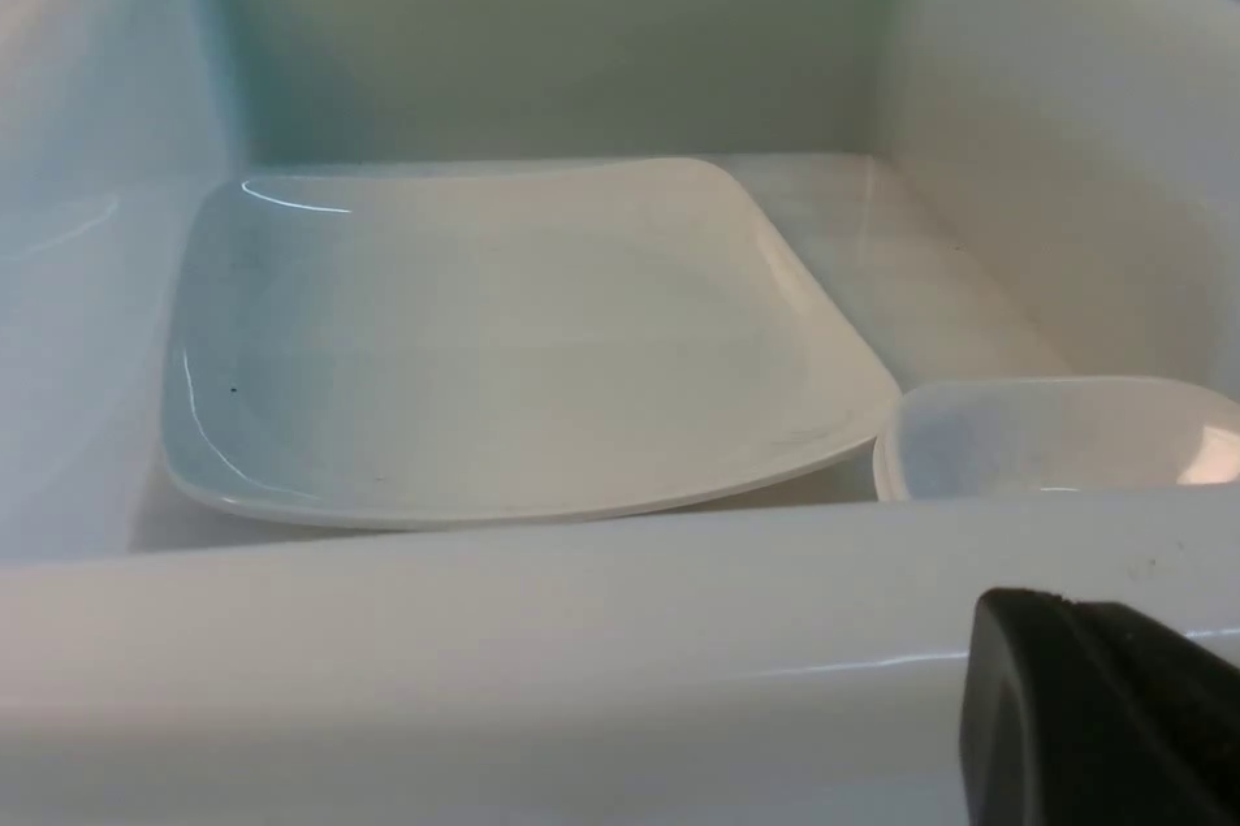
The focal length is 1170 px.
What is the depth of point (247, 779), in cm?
12.0
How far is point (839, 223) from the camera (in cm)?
55.4
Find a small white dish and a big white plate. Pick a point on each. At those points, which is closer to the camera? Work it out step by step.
Small white dish: pixel (1037, 433), depth ≈ 36.2 cm
Big white plate: pixel (547, 342), depth ≈ 44.2 cm
Depths: 36.2 < 44.2
Closer to the camera: small white dish
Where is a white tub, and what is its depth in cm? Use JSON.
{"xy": [1113, 180], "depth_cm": 43.0}
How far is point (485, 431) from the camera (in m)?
0.39
